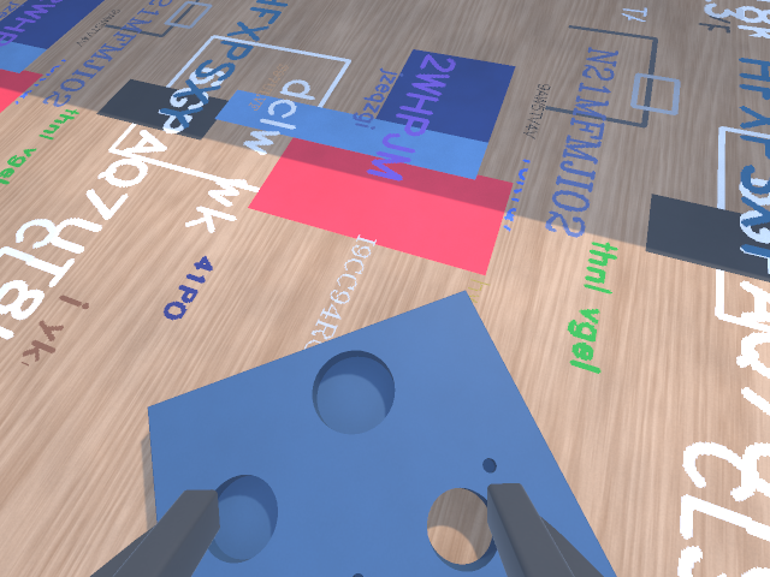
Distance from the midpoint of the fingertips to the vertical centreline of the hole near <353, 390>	4.2 cm
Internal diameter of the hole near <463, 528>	2.6 cm
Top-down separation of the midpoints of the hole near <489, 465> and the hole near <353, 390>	6.0 cm
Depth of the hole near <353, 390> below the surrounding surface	0.9 cm
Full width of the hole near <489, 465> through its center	0.5 cm
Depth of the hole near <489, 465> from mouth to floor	0.5 cm
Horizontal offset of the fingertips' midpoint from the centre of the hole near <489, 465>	4.6 cm
